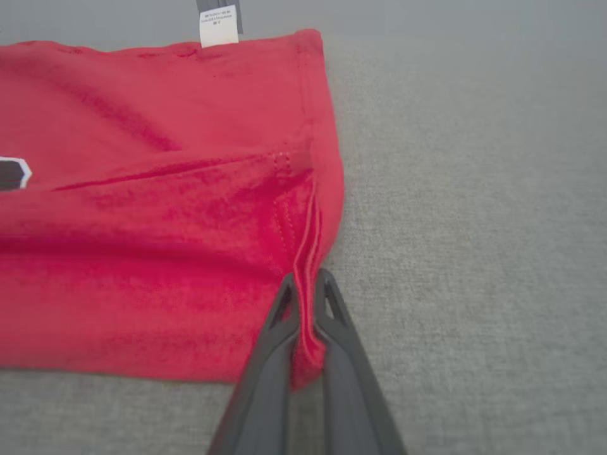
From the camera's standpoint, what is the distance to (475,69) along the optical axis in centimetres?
23.4

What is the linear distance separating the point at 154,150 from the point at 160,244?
0.206ft

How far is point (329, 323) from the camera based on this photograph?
7.8 cm

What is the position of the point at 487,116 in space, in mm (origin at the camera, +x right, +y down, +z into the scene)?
(107, -64, 185)

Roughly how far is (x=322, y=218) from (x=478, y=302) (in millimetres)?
62

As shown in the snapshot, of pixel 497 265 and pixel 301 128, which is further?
pixel 301 128

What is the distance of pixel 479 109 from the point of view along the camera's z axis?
191mm

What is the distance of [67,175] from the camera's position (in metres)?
0.138

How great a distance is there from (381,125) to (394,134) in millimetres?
10

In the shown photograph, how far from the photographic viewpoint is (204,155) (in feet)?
0.440

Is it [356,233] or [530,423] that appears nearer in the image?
[530,423]

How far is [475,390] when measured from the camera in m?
0.088

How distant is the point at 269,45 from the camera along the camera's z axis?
218 millimetres

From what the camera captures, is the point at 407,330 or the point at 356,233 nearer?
the point at 407,330

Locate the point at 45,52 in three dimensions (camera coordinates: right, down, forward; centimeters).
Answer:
(-16.2, -11.0, 19.8)

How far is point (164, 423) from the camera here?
0.272ft

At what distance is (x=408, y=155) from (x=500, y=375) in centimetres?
10.6
